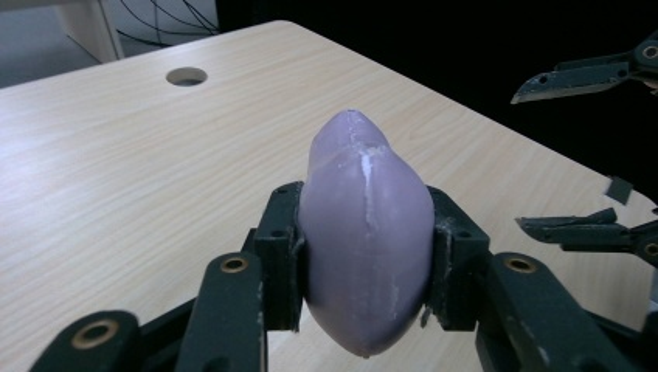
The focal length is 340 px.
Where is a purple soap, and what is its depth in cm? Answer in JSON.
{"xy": [365, 233], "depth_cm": 7.1}
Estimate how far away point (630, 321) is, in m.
0.268
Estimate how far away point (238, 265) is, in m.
0.071
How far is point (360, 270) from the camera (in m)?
0.072
